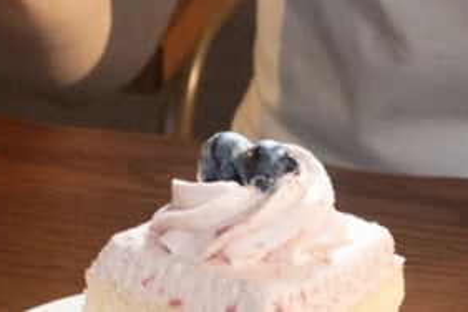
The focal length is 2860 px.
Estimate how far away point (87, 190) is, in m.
0.810
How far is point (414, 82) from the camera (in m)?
1.023
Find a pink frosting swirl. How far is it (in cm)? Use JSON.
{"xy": [253, 218], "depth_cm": 72.8}
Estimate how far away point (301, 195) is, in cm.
73.3
